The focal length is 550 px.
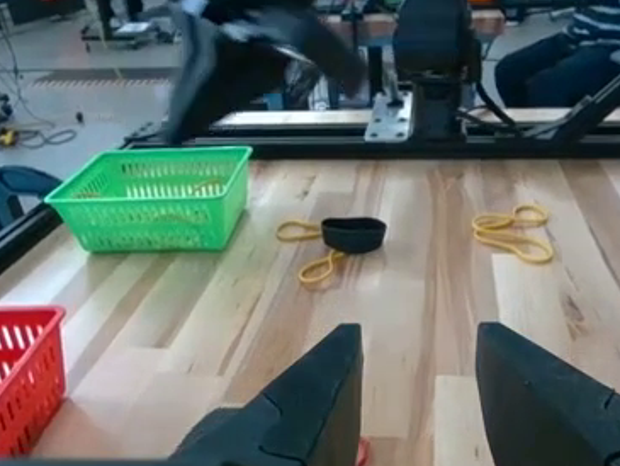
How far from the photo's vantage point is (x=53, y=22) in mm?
5881

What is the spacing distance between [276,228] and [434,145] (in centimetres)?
22.2

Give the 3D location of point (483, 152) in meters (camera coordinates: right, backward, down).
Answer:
(0.196, -0.606, -0.091)

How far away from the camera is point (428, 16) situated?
547 mm

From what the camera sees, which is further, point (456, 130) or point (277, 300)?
point (456, 130)

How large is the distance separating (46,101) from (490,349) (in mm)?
4849

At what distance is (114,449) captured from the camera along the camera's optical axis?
30.9 cm

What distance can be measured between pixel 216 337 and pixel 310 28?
0.722ft

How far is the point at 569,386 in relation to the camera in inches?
2.82

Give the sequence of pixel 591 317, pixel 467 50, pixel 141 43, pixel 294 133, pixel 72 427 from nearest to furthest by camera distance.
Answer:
1. pixel 72 427
2. pixel 591 317
3. pixel 467 50
4. pixel 294 133
5. pixel 141 43

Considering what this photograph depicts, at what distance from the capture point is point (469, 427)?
28.9 centimetres

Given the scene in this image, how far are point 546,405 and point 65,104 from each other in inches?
183.93

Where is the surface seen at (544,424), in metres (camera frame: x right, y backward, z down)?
(0.032, -0.070, 0.026)

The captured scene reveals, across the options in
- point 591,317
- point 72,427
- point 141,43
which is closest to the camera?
point 72,427

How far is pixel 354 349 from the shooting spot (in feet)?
0.299

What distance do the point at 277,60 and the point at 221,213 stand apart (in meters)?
0.179

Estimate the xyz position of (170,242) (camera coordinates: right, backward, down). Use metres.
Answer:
(-0.117, -0.485, 0.008)

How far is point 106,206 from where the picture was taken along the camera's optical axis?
467mm

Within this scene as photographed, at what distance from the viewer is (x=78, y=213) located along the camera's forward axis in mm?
475

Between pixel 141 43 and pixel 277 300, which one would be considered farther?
pixel 141 43

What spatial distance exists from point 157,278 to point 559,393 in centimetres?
42.1

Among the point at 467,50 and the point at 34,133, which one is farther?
the point at 34,133

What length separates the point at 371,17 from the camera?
156.4 centimetres
